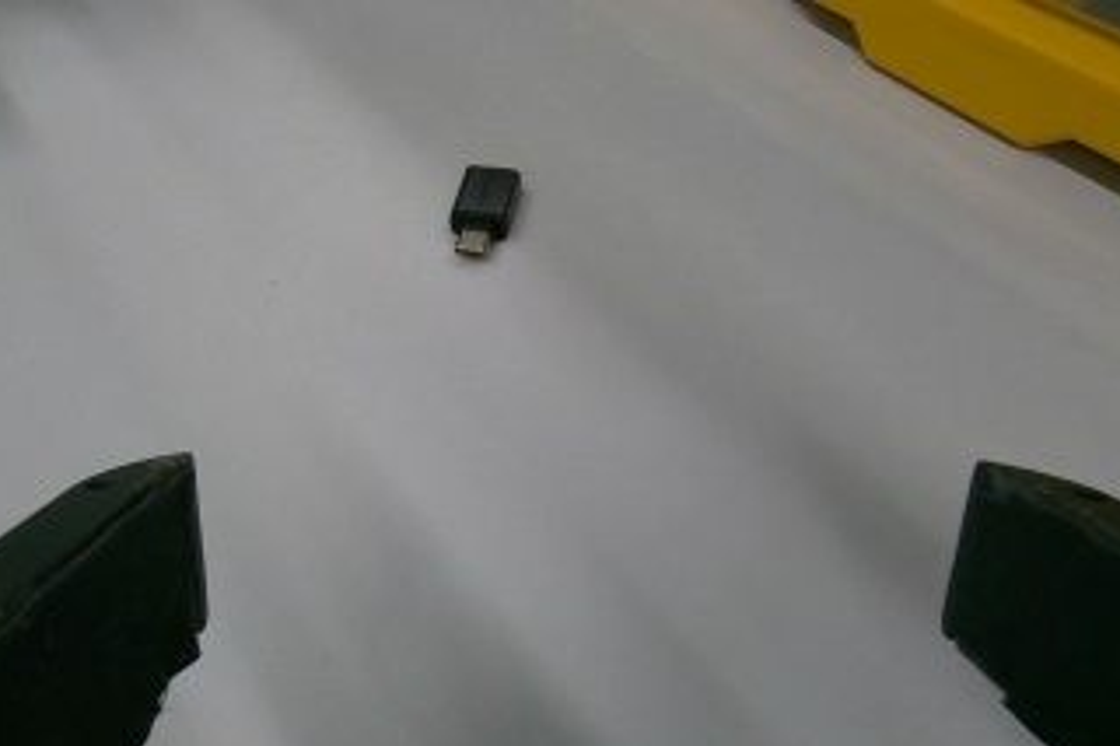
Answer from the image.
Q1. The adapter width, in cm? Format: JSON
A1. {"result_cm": 1.5}

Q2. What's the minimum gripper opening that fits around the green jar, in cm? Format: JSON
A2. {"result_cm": null}

